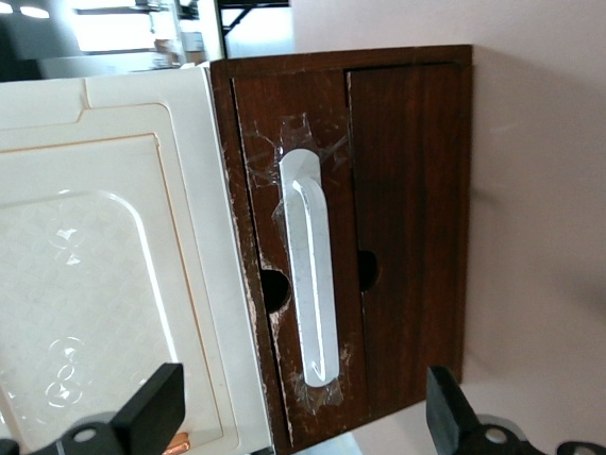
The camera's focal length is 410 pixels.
**Can you tell how far the white handle located at (309, 266) is from the camera? Reply in plain English.**
It's about 0.319 m away.

**Does the extended centerline of the gripper come within 0.03 m of the white handle located at (309, 266)? Write 1 for yes and 0 for no.**
1

